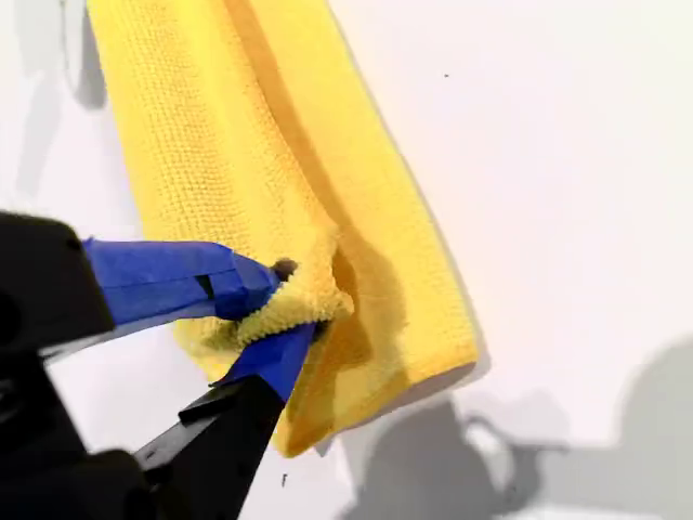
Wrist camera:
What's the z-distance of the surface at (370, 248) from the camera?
0.144 metres.

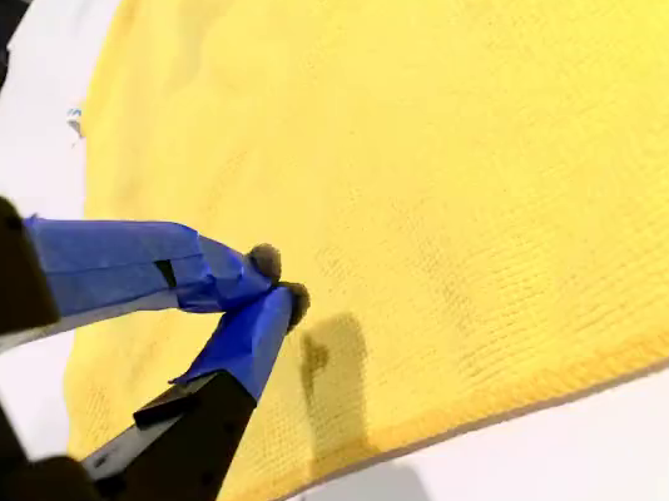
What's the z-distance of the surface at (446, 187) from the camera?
0.147 metres.

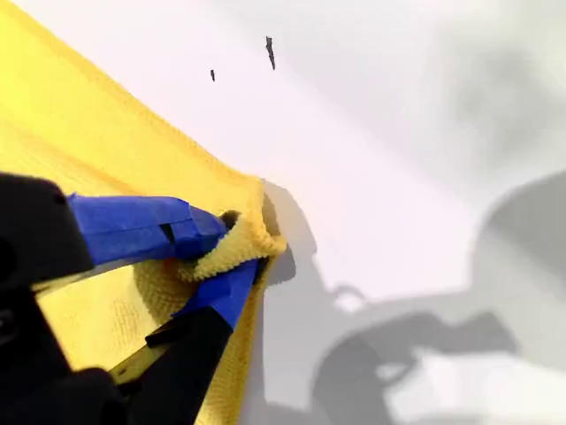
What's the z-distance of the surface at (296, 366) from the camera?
0.143 metres.

